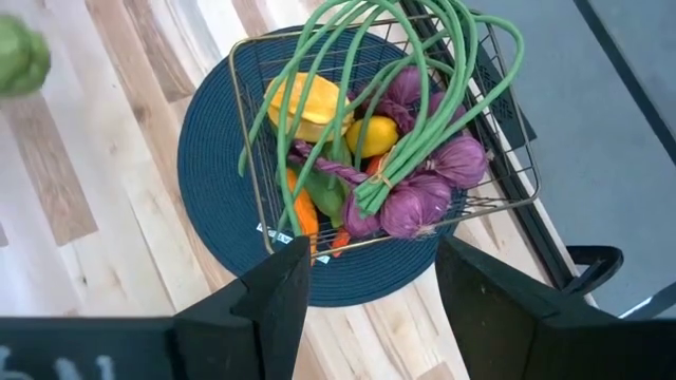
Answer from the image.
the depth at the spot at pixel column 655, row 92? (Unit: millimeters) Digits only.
1565
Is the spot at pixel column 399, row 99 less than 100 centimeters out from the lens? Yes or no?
yes
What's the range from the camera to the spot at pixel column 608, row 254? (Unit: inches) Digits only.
17.8
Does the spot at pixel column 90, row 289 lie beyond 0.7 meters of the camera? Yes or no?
no
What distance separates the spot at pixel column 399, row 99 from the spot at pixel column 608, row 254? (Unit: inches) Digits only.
13.7
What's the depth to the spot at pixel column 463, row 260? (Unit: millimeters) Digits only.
86
